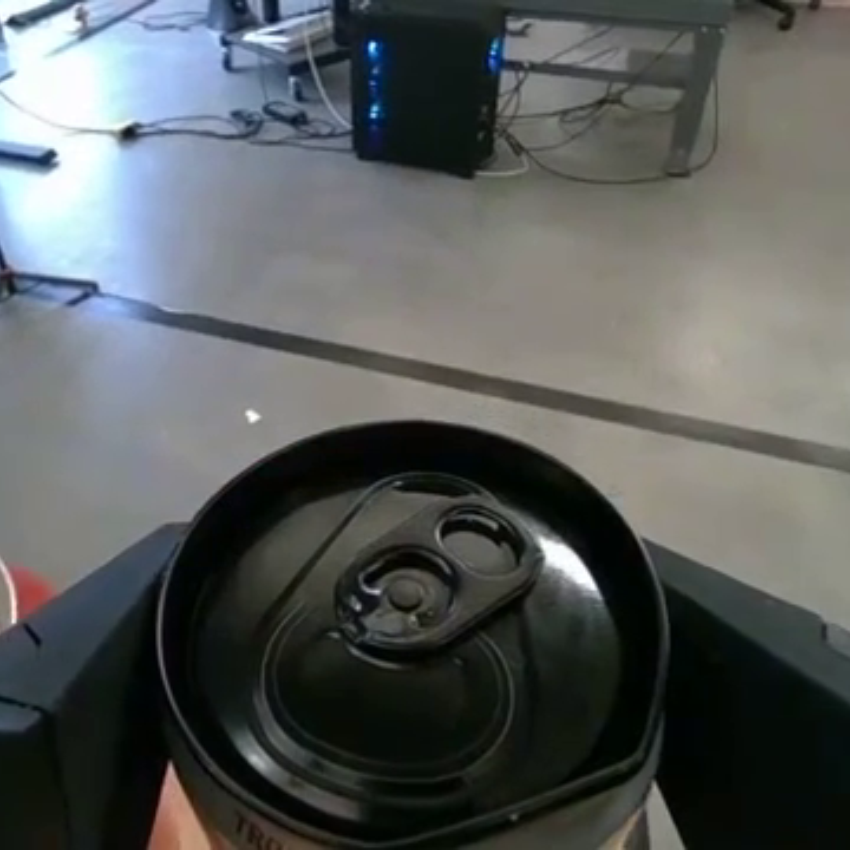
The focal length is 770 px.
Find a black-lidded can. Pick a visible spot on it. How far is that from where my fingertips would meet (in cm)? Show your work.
Where the fingertips would meet: at (412, 555), depth: about 10.9 cm
Black-lidded can: at (412, 617), depth: about 8.1 cm
Ahead = object depth - fingertip depth = 8.1 - 10.9 = -2.8 cm
Right of the fingertips: about -0.3 cm
Down from the fingertips: about 0.2 cm
Distance = sqrt(ahead^2 + right^2 + down^2) = sqrt((-2.8)^2 + (-0.3)^2 + 0.2^2) = 2.8 cm
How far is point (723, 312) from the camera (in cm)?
206.1
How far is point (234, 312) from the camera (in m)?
2.11
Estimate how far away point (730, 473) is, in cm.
165.2
